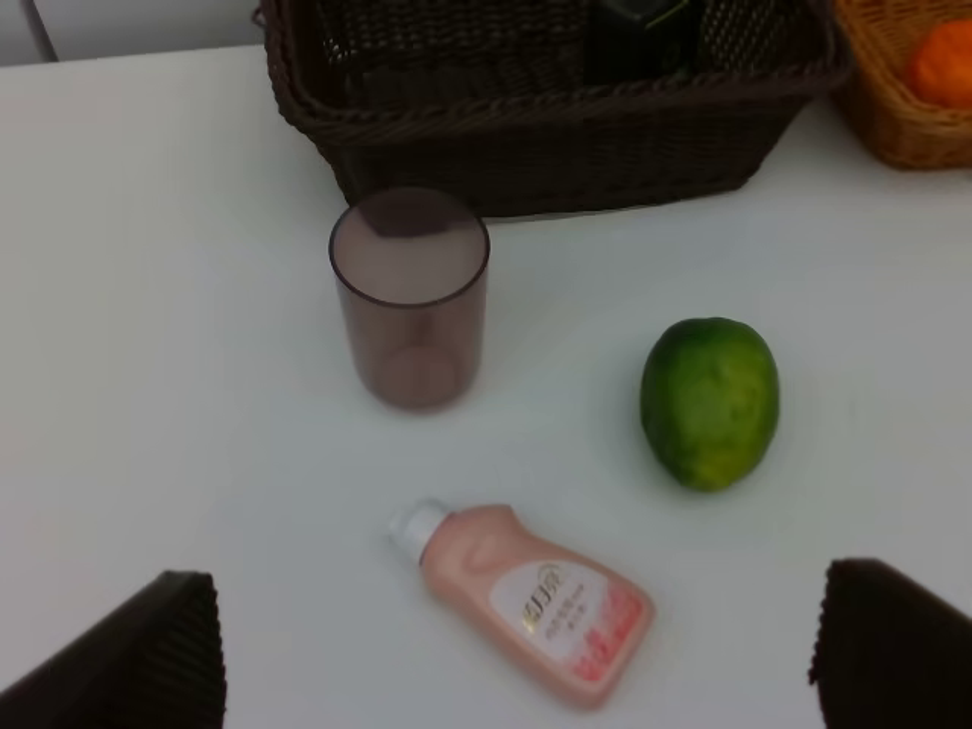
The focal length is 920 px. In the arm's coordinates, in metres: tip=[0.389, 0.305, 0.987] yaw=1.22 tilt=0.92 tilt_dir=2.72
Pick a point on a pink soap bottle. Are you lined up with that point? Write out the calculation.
Pink soap bottle: pixel (524, 597)
Spot straight below the gripper: below the picture
Gap right in the picture ≈ 0.035 m
Gap up in the picture ≈ 0.070 m
Picture right, in the arm's axes = (cos(yaw), sin(yaw)) = (cos(1.22), sin(1.22)) = (0.344, 0.939)
Picture up, in the arm's axes = (-sin(yaw), cos(yaw)) = (-0.939, 0.344)
Move = gap right × picture right + gap up × picture up = 0.035 × (0.344, 0.939) + 0.070 × (-0.939, 0.344) = (-0.054, 0.057) m
New position = tip + move = (0.389, 0.305) + (-0.054, 0.057) = (0.335, 0.362) m
Distance to move = √((-0.054)² + 0.057²) = 0.079 m
Lined up (within 0.02 m)? 0.079 ≥ 0.02, so no
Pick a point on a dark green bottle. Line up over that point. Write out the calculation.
Dark green bottle: pixel (641, 34)
Spot straight below the gripper: below the picture
Gap right in the picture ≈ 0.099 m
Gap up in the picture ≈ 0.365 m
Picture right, in the arm's axes = (cos(yaw), sin(yaw)) = (cos(1.22), sin(1.22)) = (0.344, 0.939)
Picture up, in the arm's axes = (-sin(yaw), cos(yaw)) = (-0.939, 0.344)
Move = gap right × picture right + gap up × picture up = 0.099 × (0.344, 0.939) + 0.365 × (-0.939, 0.344) = (-0.309, 0.219) m
New position = tip + move = (0.389, 0.305) + (-0.309, 0.219) = (0.080, 0.524) m
Distance to move = √((-0.309)² + 0.219²) = 0.379 m
Already lined up (within 0.02 m)? 0.379 ≥ 0.02, so no
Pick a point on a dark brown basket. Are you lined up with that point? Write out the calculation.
Dark brown basket: pixel (562, 145)
Spot straight below the gripper: below the picture
Gap right in the picture ≈ 0.056 m
Gap up in the picture ≈ 0.300 m
Picture right, in the arm's axes = (cos(yaw), sin(yaw)) = (cos(1.22), sin(1.22)) = (0.344, 0.939)
Picture up, in the arm's axes = (-sin(yaw), cos(yaw)) = (-0.939, 0.344)
Move = gap right × picture right + gap up × picture up = 0.056 × (0.344, 0.939) + 0.300 × (-0.939, 0.344) = (-0.262, 0.156) m
New position = tip + move = (0.389, 0.305) + (-0.262, 0.156) = (0.127, 0.461) m
Distance to move = √((-0.262)² + 0.156²) = 0.305 m
Lined up (within 0.02 m)? 0.305 ≥ 0.02, so no
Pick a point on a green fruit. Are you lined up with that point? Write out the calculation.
Green fruit: pixel (710, 401)
Spot straight below the gripper: below the picture
Gap right in the picture ≈ 0.115 m
Gap up in the picture ≈ 0.153 m
Picture right, in the arm's axes = (cos(yaw), sin(yaw)) = (cos(1.22), sin(1.22)) = (0.344, 0.939)
Picture up, in the arm's axes = (-sin(yaw), cos(yaw)) = (-0.939, 0.344)
Move = gap right × picture right + gap up × picture up = 0.115 × (0.344, 0.939) + 0.153 × (-0.939, 0.344) = (-0.104, 0.161) m
New position = tip + move = (0.389, 0.305) + (-0.104, 0.161) = (0.285, 0.466) m
Distance to move = √((-0.104)² + 0.161²) = 0.192 m
Lined up (within 0.02 m)? 0.192 ≥ 0.02, so no
